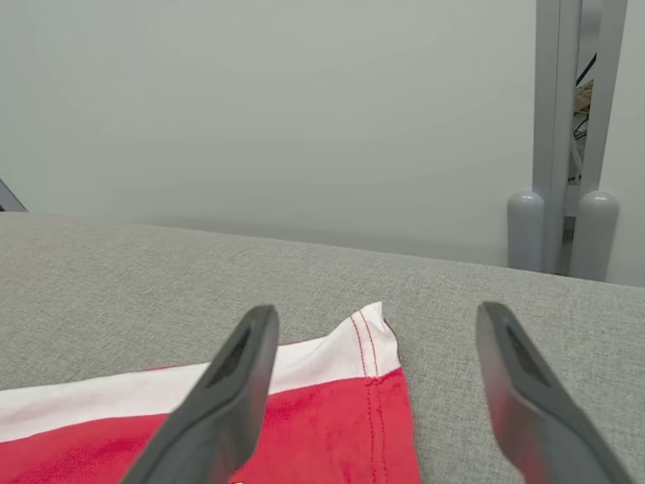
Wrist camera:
| camera range to point (132, 290) | 14.6 inches |
| Distance (point (0, 268), point (425, 377)) | 15.3 inches |
| depth reading for point (22, 357) | 13.4 inches |
| depth of point (0, 268) | 17.6 inches |
| closest to lens, point (477, 435) or point (121, 322) | Point (477, 435) |
| more distant of point (425, 377) / point (75, 353) | Point (75, 353) |
